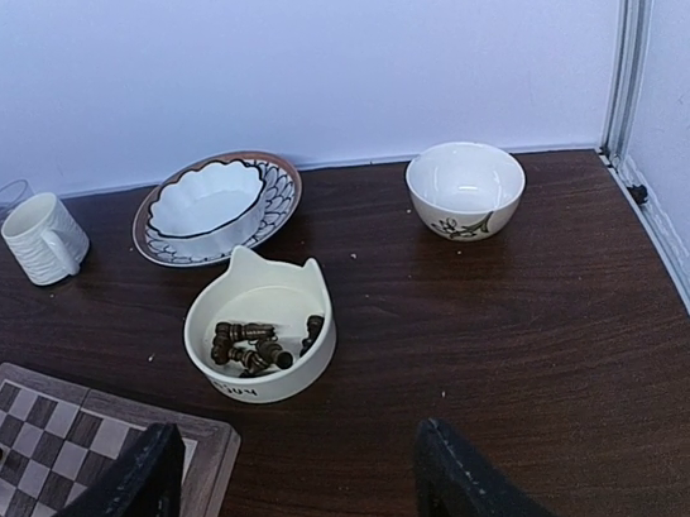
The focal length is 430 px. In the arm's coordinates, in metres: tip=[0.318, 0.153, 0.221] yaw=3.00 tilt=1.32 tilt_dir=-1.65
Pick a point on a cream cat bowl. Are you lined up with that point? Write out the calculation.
Cream cat bowl: pixel (258, 290)
Going straight down, the gripper lands: below the image
Gap right in the image ~ -0.081 m
Gap up in the image ~ 0.235 m
Image right, in the arm's axes = (cos(yaw), sin(yaw)) = (cos(3.00), sin(3.00)) = (-0.990, 0.141)
Image up, in the arm's axes = (-sin(yaw), cos(yaw)) = (-0.141, -0.990)
Move = gap right * image right + gap up * image up = -0.081 * (-0.990, 0.141) + 0.235 * (-0.141, -0.990) = (0.047, -0.244) m
Goal = tip + move = (0.318, 0.153) + (0.047, -0.244) = (0.365, -0.091) m
Distance to move = sqrt(0.047**2 + (-0.244)**2) = 0.248 m
Lined up (within 0.02 m)? 0.248 >= 0.02, so no
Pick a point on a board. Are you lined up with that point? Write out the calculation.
Board: pixel (60, 429)
Going straight down, the gripper lands: below the image
Gap right in the image ~ -0.255 m
Gap up in the image ~ 0.087 m
Image right, in the arm's axes = (cos(yaw), sin(yaw)) = (cos(3.00), sin(3.00)) = (-0.990, 0.141)
Image up, in the arm's axes = (-sin(yaw), cos(yaw)) = (-0.141, -0.990)
Move = gap right * image right + gap up * image up = -0.255 * (-0.990, 0.141) + 0.087 * (-0.141, -0.990) = (0.240, -0.122) m
Goal = tip + move = (0.318, 0.153) + (0.240, -0.122) = (0.558, 0.031) m
Distance to move = sqrt(0.240**2 + (-0.122)**2) = 0.269 m
Lined up (within 0.02 m)? 0.269 >= 0.02, so no
